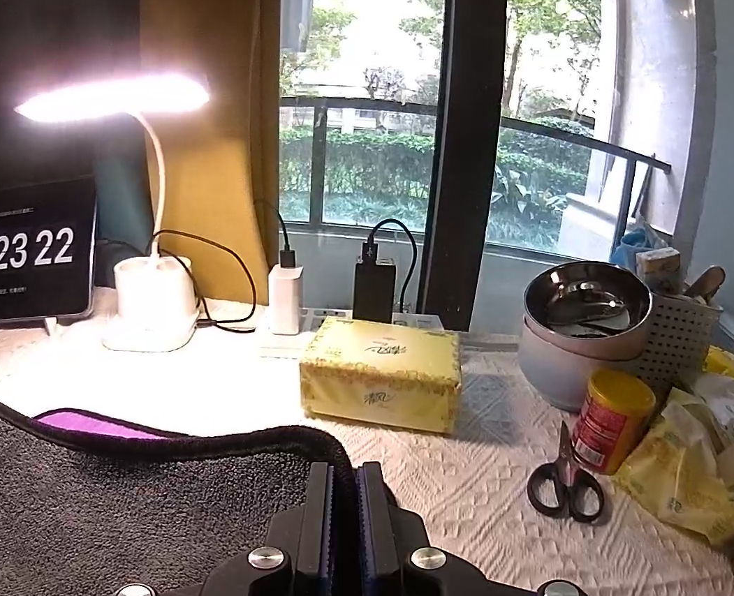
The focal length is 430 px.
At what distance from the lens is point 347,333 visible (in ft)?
1.162

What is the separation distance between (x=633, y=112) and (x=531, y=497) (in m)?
2.594

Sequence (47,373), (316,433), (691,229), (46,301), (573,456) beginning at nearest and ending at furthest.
(316,433)
(573,456)
(47,373)
(46,301)
(691,229)

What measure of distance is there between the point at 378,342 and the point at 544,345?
0.139 meters

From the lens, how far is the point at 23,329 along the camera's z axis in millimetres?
410

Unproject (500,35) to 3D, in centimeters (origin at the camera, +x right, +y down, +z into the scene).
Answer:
(16.9, -33.7, 45.2)

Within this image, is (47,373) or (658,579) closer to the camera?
(658,579)

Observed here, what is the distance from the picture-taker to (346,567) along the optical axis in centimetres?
9.9

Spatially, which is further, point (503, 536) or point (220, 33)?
point (220, 33)

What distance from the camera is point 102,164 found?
1.412 feet

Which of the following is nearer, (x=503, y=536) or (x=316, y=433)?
(x=316, y=433)

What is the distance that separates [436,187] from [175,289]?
34.7 centimetres

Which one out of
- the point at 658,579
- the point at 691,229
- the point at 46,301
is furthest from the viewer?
the point at 691,229

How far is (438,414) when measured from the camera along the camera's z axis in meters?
0.307

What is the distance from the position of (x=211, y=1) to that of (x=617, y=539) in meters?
0.549

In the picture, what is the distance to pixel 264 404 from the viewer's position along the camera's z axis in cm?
33.7

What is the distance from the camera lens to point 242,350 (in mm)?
420

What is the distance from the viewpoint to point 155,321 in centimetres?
43.0

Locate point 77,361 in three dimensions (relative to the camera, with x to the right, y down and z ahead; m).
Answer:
(-0.293, 0.055, 0.363)

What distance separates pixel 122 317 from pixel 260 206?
202 mm

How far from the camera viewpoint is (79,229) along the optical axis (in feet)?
1.442

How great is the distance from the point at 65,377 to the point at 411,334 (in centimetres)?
33.0

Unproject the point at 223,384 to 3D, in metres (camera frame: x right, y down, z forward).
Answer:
(-0.126, 0.074, 0.359)
